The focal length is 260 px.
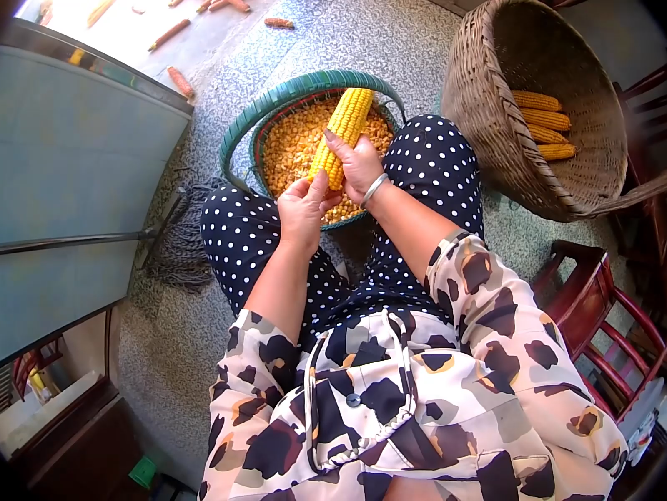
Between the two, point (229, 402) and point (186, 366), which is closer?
point (229, 402)

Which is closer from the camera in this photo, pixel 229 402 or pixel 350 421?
pixel 350 421

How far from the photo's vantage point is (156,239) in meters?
0.702

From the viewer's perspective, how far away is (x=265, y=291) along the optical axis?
30.3 centimetres

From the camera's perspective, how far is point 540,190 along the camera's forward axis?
1.034 ft

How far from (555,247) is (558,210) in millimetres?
562

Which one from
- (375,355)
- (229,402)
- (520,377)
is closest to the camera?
(520,377)

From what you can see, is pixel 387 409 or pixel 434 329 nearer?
pixel 387 409

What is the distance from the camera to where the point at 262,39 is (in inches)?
24.23

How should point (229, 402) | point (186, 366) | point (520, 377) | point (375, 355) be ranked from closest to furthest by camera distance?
point (520, 377) → point (229, 402) → point (375, 355) → point (186, 366)

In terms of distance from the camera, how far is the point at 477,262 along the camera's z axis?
245 millimetres

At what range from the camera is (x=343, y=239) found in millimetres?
711

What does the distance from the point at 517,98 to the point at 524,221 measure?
404mm

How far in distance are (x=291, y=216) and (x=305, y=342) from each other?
172 mm

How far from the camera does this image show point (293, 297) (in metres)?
0.320

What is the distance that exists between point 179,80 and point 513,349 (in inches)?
42.41

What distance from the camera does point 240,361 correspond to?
0.263 m

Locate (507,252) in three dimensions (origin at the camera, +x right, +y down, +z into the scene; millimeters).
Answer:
(572, 12, 704)

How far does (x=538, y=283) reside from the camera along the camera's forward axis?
0.693 metres

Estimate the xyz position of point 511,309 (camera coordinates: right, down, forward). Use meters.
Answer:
(0.174, 0.059, 0.203)

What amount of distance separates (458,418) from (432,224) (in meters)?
0.212

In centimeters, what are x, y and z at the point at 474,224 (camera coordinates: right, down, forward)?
(19.5, -3.5, 31.6)

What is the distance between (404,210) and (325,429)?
9.75 inches
